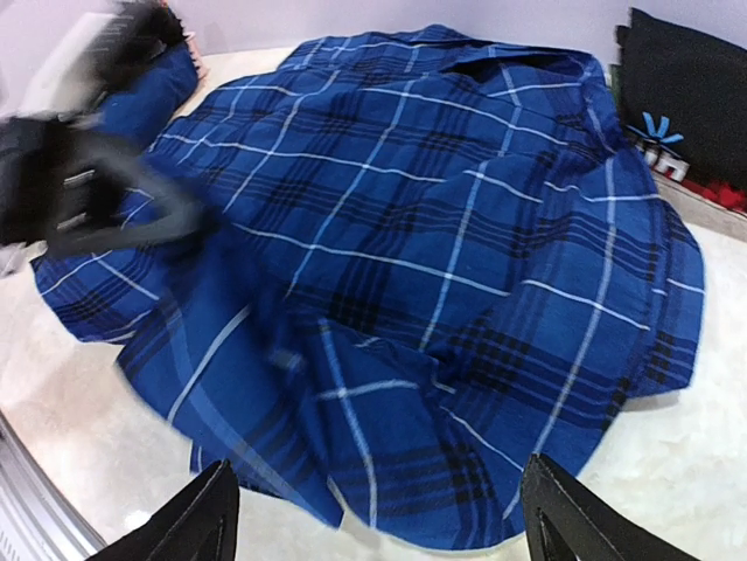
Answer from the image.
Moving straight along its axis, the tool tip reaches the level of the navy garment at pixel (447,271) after 8.4 inches.
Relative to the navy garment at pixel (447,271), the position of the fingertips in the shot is lower.
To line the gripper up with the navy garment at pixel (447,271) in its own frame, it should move 2.2 inches right and 1.3 inches down.
